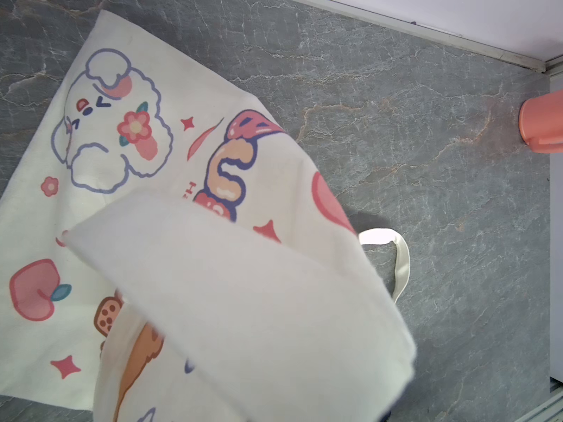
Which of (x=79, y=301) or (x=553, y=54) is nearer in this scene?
(x=79, y=301)

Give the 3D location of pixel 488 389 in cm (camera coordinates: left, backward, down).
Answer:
(-41.7, -47.0, 33.6)

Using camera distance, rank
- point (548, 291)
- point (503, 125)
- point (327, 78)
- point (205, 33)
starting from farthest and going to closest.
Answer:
point (548, 291) → point (503, 125) → point (327, 78) → point (205, 33)

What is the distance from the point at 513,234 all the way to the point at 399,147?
1.150 feet

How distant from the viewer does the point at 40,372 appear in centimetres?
23.2

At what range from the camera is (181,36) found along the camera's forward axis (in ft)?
0.879

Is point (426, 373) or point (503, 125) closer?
point (426, 373)

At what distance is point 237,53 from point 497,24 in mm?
471

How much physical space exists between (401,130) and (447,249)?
217 millimetres

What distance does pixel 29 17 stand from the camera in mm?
225

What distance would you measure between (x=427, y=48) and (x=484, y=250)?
1.210ft

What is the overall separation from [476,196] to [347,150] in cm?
30.1

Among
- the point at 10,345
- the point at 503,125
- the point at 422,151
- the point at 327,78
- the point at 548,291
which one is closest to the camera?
the point at 10,345

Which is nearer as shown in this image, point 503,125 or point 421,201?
point 421,201

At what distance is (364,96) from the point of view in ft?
1.158

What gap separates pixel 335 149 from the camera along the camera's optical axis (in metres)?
0.338

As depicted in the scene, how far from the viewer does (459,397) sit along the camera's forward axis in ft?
1.447

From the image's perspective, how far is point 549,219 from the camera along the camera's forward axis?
534 mm

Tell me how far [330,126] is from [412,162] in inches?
6.34

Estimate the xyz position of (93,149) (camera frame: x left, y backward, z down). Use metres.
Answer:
(0.183, -0.233, -0.056)

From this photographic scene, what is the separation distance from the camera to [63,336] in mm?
235

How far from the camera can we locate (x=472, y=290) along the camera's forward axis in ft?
1.465

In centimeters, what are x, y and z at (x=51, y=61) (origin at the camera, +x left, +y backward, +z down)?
(22.1, -23.1, -13.5)
